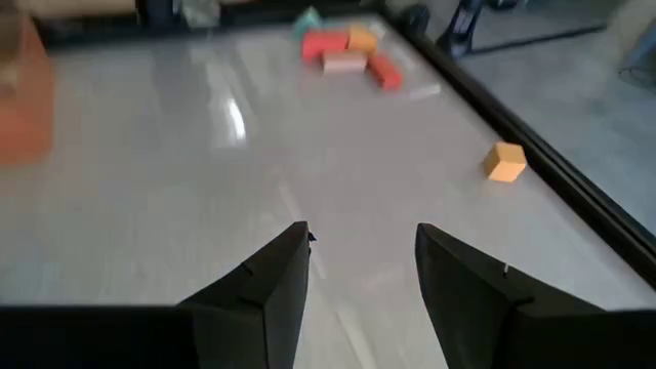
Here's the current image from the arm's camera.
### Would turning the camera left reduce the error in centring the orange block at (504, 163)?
no

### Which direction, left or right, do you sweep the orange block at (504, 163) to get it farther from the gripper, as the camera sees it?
right

